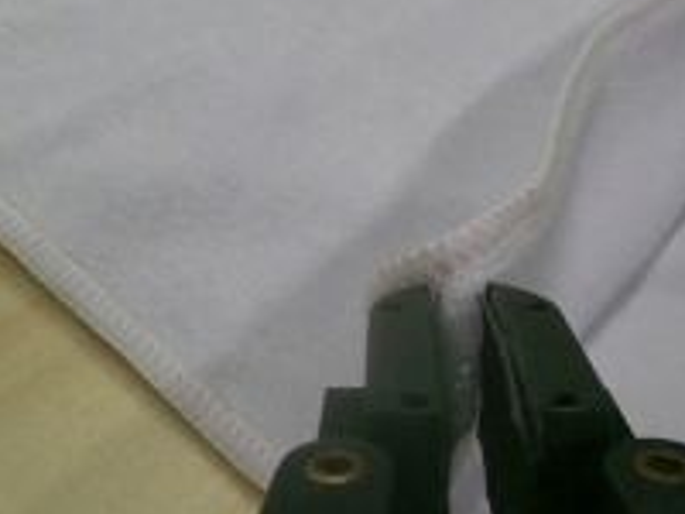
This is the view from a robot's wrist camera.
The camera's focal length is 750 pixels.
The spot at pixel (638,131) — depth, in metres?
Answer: It's roughly 0.191 metres from the lens.
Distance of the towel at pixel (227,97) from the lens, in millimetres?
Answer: Around 204 millimetres.
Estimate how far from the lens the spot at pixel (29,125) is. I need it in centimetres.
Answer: About 19.0 centimetres.
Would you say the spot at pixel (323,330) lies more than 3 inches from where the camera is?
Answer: Yes.
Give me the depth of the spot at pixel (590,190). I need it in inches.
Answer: Its depth is about 7.0 inches.
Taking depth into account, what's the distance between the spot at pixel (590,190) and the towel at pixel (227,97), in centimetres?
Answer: ~9.8 centimetres
